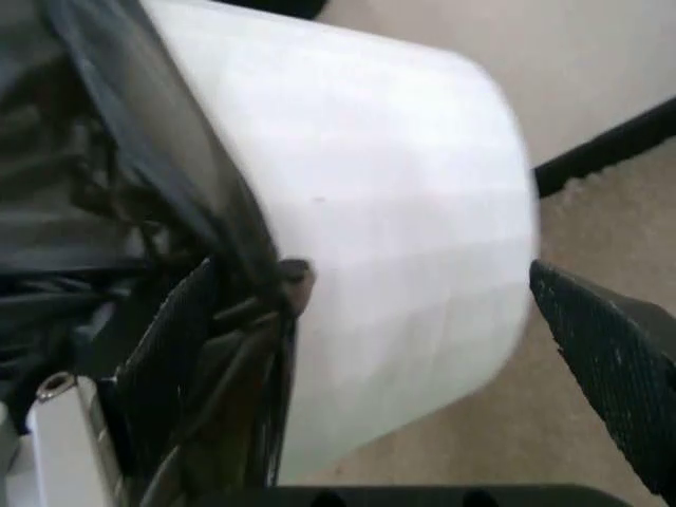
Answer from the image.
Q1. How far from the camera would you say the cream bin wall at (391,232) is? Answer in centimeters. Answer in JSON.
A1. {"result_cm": 15.4}

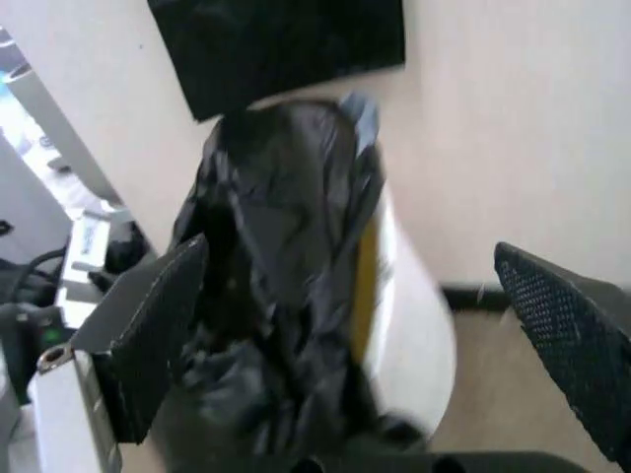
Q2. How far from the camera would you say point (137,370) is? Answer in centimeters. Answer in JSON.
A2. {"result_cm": 7.6}

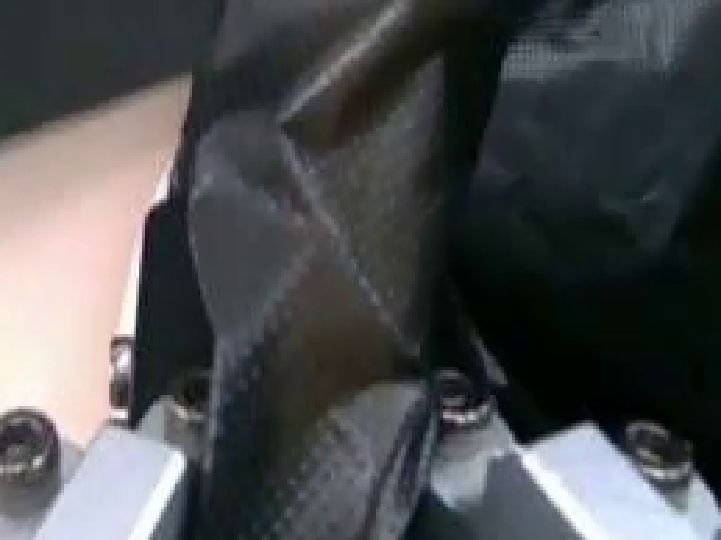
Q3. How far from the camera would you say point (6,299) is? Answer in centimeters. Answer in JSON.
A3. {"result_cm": 30.2}

